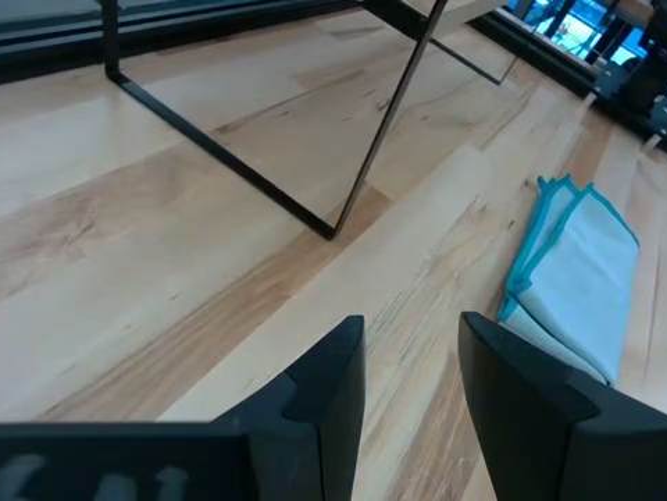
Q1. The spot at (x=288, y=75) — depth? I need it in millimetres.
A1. 413 millimetres.

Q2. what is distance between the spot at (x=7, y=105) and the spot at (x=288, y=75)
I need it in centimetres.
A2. 21.3 centimetres.

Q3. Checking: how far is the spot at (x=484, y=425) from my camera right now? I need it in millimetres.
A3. 86 millimetres.

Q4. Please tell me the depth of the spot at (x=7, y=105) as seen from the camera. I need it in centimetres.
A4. 28.5 centimetres.

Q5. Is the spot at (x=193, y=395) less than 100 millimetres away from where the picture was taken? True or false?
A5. False.

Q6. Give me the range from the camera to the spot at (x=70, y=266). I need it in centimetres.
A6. 22.9 centimetres.

